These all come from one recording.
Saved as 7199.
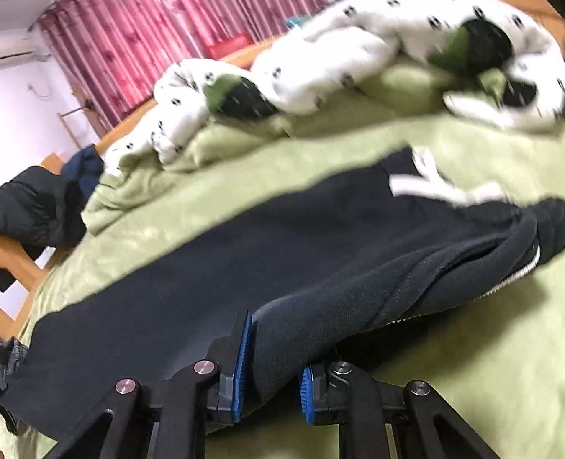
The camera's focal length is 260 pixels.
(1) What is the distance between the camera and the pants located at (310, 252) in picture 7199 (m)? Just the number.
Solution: 0.268
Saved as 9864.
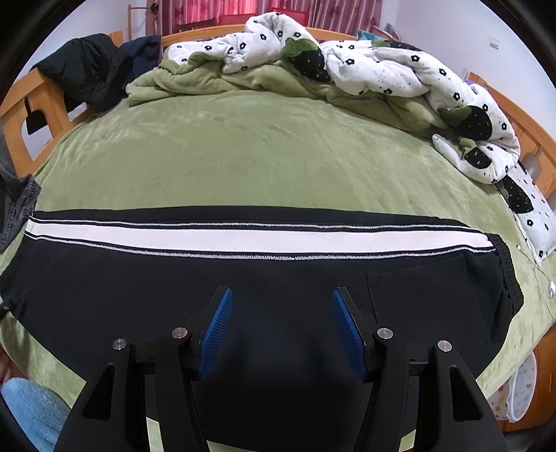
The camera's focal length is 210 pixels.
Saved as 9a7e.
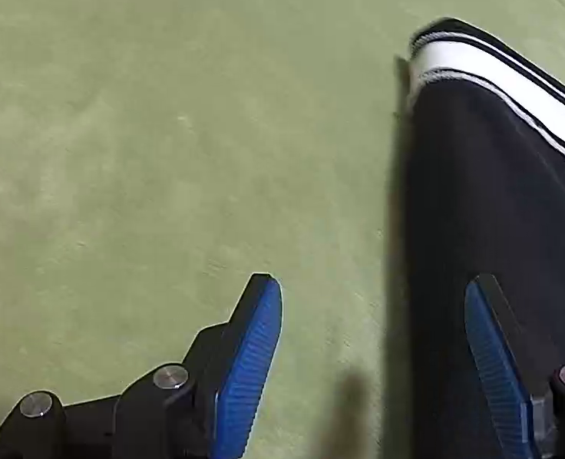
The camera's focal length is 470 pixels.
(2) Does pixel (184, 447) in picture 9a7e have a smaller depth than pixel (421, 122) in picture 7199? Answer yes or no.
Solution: yes
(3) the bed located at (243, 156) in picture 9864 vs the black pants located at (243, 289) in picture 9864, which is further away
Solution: bed
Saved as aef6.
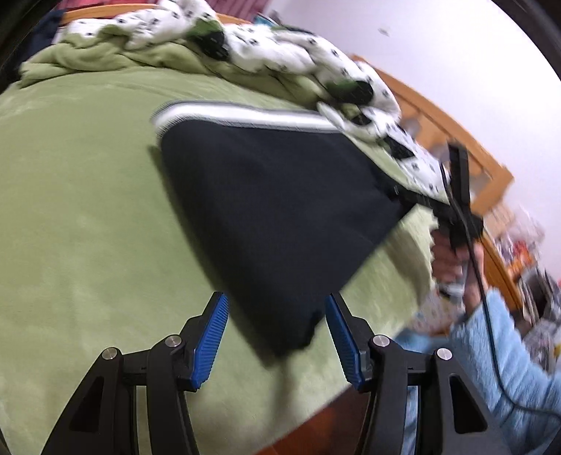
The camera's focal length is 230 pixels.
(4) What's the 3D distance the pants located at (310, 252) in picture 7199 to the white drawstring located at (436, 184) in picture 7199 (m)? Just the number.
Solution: 0.149
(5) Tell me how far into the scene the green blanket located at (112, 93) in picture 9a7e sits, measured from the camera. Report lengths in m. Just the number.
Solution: 0.198
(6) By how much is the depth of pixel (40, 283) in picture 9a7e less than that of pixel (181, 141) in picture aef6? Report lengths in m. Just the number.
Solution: 0.055
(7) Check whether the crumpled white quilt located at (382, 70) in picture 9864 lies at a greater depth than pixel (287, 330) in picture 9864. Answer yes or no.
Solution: yes
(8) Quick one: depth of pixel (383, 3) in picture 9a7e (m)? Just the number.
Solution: 0.300
